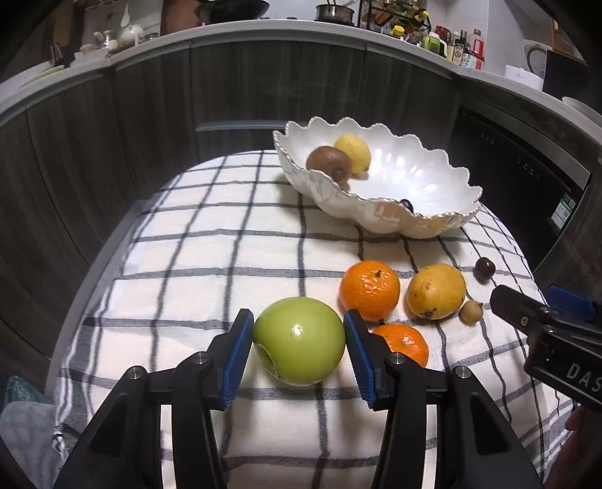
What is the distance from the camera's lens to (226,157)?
14.48 inches

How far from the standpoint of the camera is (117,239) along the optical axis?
0.82m

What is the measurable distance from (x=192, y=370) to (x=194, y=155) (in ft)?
3.09

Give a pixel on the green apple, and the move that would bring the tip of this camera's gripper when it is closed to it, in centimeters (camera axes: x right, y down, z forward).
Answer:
(298, 345), offset (0.0, 0.4, -3.6)

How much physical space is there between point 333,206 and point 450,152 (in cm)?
84.3

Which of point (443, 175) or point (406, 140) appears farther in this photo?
point (406, 140)

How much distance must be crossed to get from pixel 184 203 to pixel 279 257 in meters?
0.15

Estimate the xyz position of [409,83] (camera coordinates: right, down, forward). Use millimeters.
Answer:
(398, -620, 587)

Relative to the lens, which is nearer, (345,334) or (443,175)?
(345,334)

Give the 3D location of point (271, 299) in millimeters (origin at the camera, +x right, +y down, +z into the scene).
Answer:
(-22, 34, 181)

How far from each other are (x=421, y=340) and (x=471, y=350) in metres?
0.09

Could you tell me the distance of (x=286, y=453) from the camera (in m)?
0.10

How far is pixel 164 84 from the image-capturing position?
1.848 feet

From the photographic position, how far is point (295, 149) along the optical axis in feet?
1.00

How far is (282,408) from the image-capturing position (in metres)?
0.12

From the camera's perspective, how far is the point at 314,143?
341 mm

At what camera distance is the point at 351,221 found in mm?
246

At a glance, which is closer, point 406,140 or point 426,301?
point 426,301
